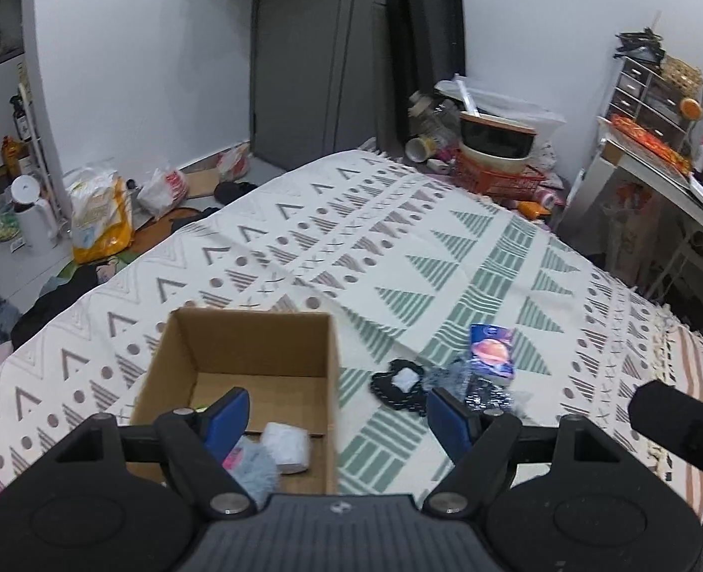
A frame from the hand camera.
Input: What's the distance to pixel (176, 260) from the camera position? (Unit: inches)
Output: around 18.9 inches
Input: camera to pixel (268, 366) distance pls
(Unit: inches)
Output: around 14.5 inches
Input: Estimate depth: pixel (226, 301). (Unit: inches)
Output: around 17.5 inches
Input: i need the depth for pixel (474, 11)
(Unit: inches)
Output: around 32.8 inches
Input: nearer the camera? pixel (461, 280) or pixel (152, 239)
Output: pixel (461, 280)
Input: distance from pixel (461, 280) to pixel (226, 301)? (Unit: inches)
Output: around 12.6 inches
